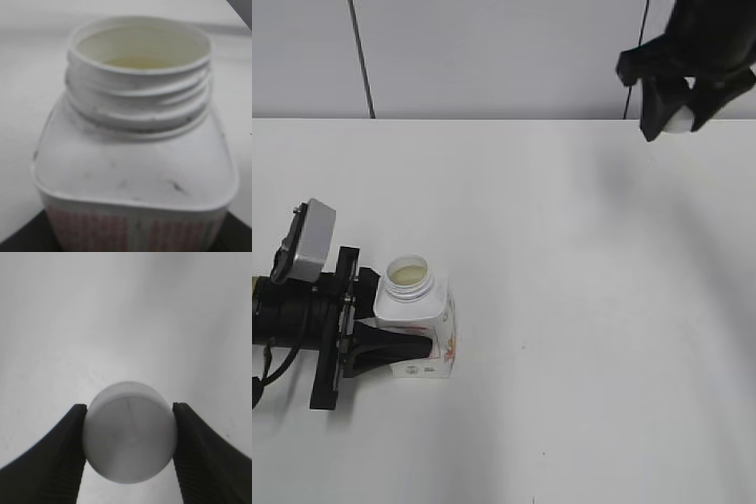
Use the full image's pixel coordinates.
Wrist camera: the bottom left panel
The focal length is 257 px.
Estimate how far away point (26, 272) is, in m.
0.268
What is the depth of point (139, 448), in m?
0.103
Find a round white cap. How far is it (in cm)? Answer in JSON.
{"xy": [129, 432], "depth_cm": 10.1}
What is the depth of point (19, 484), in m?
0.063
